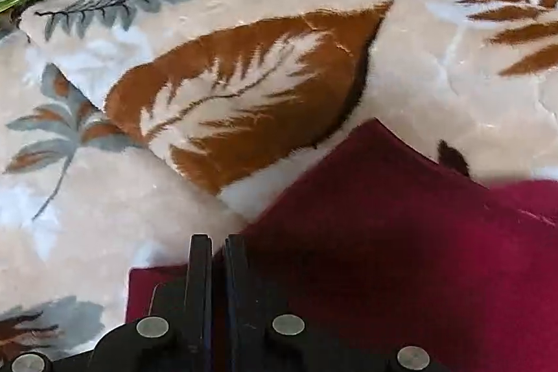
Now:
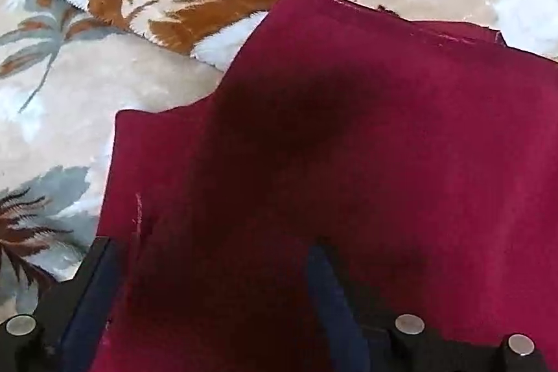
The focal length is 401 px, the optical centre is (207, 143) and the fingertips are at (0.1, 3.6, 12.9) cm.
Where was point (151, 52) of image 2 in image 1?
[173, 182]
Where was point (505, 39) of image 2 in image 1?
out of view
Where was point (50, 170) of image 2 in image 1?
[64, 298]
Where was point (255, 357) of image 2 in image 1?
out of view
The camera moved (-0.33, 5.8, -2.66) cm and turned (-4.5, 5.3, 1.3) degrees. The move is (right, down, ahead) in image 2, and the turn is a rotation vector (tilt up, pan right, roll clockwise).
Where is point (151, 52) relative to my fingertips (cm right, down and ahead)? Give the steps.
In image 1: (173, 182)
Lens distortion: small
With the camera's turn undone = (173, 182) rotated by (4.5, -5.3, -1.3) degrees = (136, 152)
Disparity in y = 152 − 52 = 100 px
Pixels from centre = 152 − 143 = 9 px
Depth = (focal length × move down − pixels from centre × move ahead) ÷ disparity = (401 × 5.8 − 9 × (-2.66)) ÷ 100 = (2325.8 − (-23.94)) ÷ 100 = 2349.74 ÷ 100 = 23.5 cm
Right of the camera = (x − centre x) × depth ÷ focal length = (151 − 207) × 23.5 ÷ 401 = -3.3 cm
Down from the camera = (y − centre y) × depth ÷ focal length = (52 − 143) × 23.5 ÷ 401 = -5.3 cm
From the fingertips = (right, down, depth) − fingertips = (-3.3, -5.3, 23.5) − (0.1, 3.6, 12.9) = (-3.4, -8.9, 10.6) cm
If I closed now, would that point be between the fingertips? no
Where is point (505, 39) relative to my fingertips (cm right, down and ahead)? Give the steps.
In image 1: out of view, so can't triangulate
Depth ≈ 15.6 cm
Right of the camera ≈ 15.1 cm
Down from the camera ≈ -5.3 cm
From the fingertips = (right, down, depth) − fingertips = (15.1, -5.3, 15.6) − (0.1, 3.6, 12.9) = (15.0, -8.9, 2.7) cm
If I closed now, would that point be between the fingertips? no
